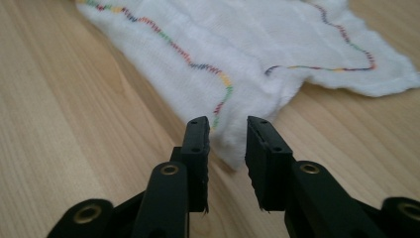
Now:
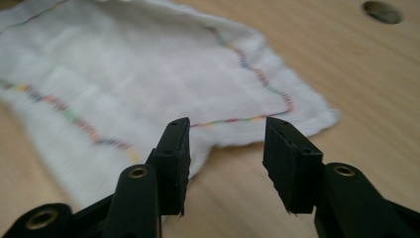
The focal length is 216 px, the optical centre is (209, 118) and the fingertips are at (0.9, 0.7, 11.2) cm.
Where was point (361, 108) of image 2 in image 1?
out of view
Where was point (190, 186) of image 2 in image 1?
[275, 123]
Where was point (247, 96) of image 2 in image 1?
[329, 49]
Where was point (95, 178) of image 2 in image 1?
[194, 95]
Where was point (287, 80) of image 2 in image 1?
[370, 39]
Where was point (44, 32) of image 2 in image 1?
out of view
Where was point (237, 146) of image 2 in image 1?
[325, 88]
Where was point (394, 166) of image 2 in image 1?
out of view
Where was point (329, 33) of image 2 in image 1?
out of view
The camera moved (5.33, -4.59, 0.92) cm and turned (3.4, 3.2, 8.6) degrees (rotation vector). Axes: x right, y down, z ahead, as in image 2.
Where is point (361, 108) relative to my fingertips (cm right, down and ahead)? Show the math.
Same point in image 1: out of view, so can't triangulate
Depth by eye ≈ 19.2 cm
Right of the camera = (x - centre x) * depth / focal length = (361 - 209) * 19.2 / 216 = 13.5 cm
Down from the camera = (y - centre y) * depth / focal length = (108 - 118) * 19.2 / 216 = -0.9 cm
Offset = (right, down, depth) - fingertips = (13.5, -0.9, 19.2) - (0.9, 0.7, 11.2) = (12.6, -1.6, 8.0) cm
Between the fingers? no
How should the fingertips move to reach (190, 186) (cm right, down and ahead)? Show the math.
Same point in image 1: (275, 123)
Lens distortion: small
Without the rotation = (275, 123) rotated by (-3.4, -3.2, -8.6) degrees = (263, 127)
Shift in x = 263 - 190 = 73 px
Pixels from centre = 263 - 209 = 54 px
Depth = (focal length * move right - pixels from centre * move ahead) / shift = (216 * 5.33 - 54 * 0.92) / 73 = (1151.28 - 49.68) / 73 = 1101.6 / 73 = 15.1 cm
Right of the camera = (x - centre x) * depth / focal length = (190 - 209) * 15.1 / 216 = -1.3 cm
Down from the camera = (y - centre y) * depth / focal length = (186 - 118) * 15.1 / 216 = 4.8 cm
Offset = (right, down, depth) - fingertips = (-1.3, 4.8, 15.1) - (0.9, 0.7, 11.2) = (-2.2, 4.1, 3.9) cm
Between the fingers? no
